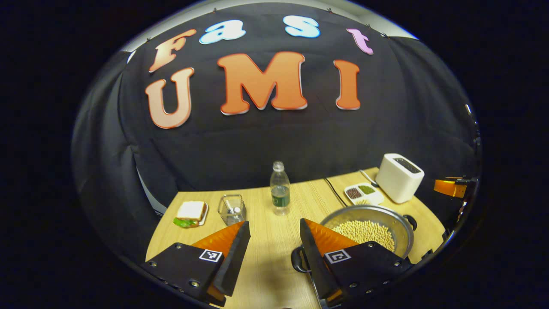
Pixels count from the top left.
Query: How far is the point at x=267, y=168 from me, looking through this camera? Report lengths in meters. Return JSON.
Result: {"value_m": 0.628}
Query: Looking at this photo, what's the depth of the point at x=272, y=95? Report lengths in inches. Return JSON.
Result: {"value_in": 17.8}
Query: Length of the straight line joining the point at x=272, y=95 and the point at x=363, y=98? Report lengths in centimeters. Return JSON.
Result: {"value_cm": 39.2}
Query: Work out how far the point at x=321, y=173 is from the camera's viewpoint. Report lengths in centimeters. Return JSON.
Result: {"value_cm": 65.4}
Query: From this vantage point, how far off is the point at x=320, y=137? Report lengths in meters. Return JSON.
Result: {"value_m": 0.560}
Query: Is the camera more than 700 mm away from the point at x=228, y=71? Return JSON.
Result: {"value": false}
